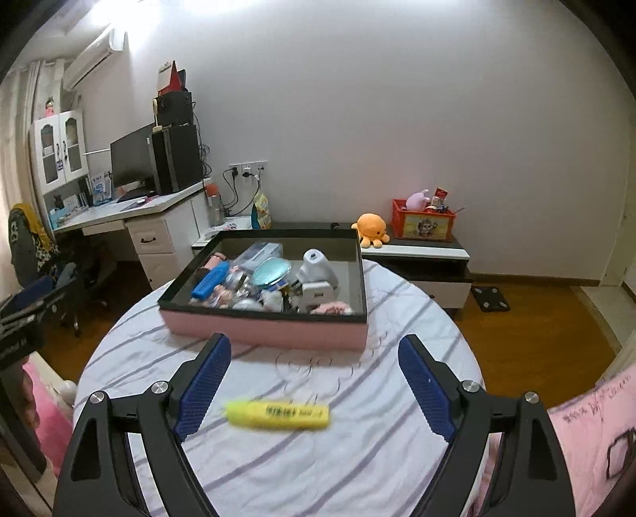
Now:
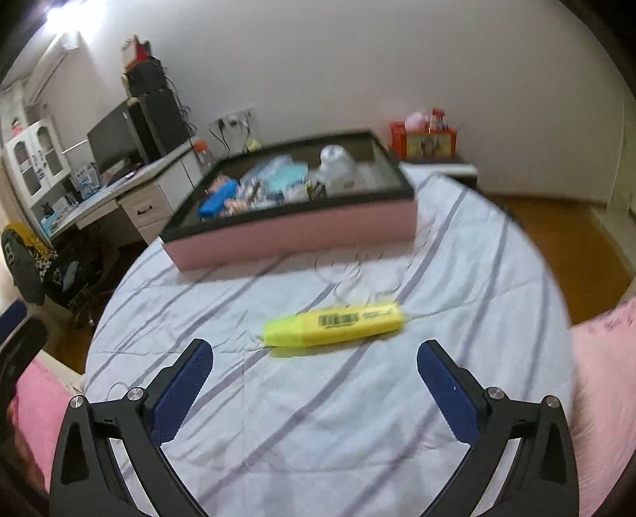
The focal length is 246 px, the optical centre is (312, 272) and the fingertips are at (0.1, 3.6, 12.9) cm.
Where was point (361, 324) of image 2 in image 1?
[296, 419]
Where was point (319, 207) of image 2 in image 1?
[287, 319]
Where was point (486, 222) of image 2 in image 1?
[436, 339]
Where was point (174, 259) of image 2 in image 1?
[167, 323]
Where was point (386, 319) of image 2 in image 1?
[316, 419]
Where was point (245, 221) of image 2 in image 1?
[227, 315]
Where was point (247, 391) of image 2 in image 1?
[206, 446]
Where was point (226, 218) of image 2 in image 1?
[212, 308]
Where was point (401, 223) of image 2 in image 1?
[352, 340]
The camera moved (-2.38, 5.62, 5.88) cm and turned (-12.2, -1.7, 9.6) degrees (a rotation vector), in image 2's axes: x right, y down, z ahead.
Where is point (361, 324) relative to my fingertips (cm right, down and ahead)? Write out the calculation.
Match in image 1: (296, 419)
Lens distortion: noticeable, but triangulation still works here
With the camera's turn undone = (296, 419) rotated by (12.2, 1.7, -9.6) degrees = (323, 355)
Disparity in x = 323 - 361 = -38 px
Pixels from centre = 323 - 312 = 11 px
Depth = (focal length × move right - pixels from centre × move ahead) / disparity = (246 × (-2.38) - 11 × 5.88) / (-38) = (-585.48 - 64.68) / (-38) = -650.16 / (-38) = 17.1 cm
Right of the camera = (x - centre x) × depth / focal length = (361 - 312) × 17.1 / 246 = 3.4 cm
Down from the camera = (y - centre y) × depth / focal length = (324 - 272) × 17.1 / 246 = 3.6 cm
From the fingertips = (right, down, depth) - fingertips = (3.4, 3.6, 17.1) - (0.1, 3.6, 12.9) = (3.3, 0.0, 4.2) cm
Would the fingertips close on that exact spot? no
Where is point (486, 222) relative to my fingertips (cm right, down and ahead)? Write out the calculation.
Match in image 1: (436, 339)
Lens distortion: too large to triangulate
Depth ≈ 22.5 cm
Right of the camera ≈ 19.9 cm
Down from the camera ≈ -5.7 cm
From the fingertips = (right, down, depth) - fingertips = (19.9, -5.7, 22.5) - (0.1, 3.6, 12.9) = (19.8, -9.3, 9.6) cm
Would the fingertips close on that exact spot? no
